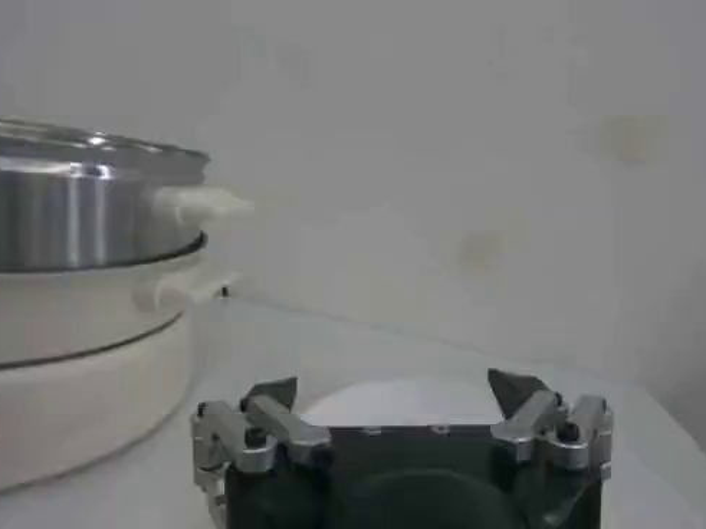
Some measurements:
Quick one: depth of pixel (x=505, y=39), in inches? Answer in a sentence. The depth of pixel (x=505, y=39) is 23.0 inches.
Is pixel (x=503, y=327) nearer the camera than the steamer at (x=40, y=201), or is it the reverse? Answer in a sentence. Of pixel (x=503, y=327) and the steamer at (x=40, y=201), nearest the camera position is the steamer at (x=40, y=201).
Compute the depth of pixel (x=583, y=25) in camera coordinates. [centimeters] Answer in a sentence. From where the picture was taken, pixel (x=583, y=25) is about 56.5 centimeters away.
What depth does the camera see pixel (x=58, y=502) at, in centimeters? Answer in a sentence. The camera sees pixel (x=58, y=502) at a depth of 30.5 centimeters.
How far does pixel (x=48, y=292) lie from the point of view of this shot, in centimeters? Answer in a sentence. Measured from the camera, pixel (x=48, y=292) is 27.8 centimeters away.
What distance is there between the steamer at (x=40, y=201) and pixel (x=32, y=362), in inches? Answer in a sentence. Measured point to point, the steamer at (x=40, y=201) and pixel (x=32, y=362) are 3.8 inches apart.
